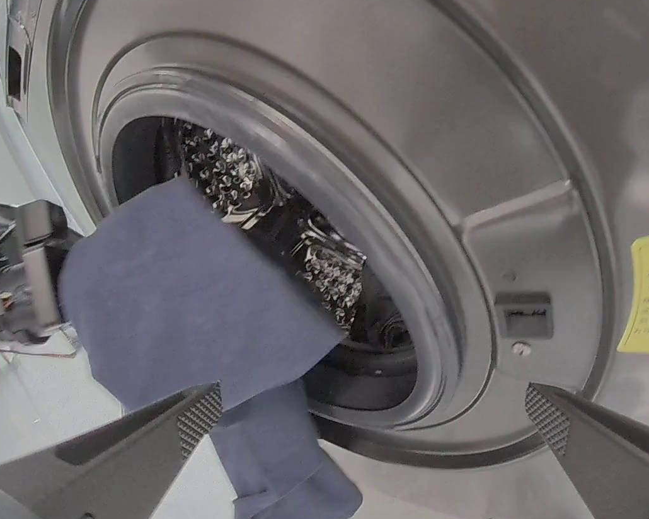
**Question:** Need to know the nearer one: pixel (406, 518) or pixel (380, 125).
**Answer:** Pixel (380, 125).

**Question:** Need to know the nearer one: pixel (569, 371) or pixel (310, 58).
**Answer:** Pixel (310, 58).

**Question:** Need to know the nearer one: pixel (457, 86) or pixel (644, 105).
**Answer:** Pixel (644, 105).

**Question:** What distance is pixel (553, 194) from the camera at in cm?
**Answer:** 7.8 cm.

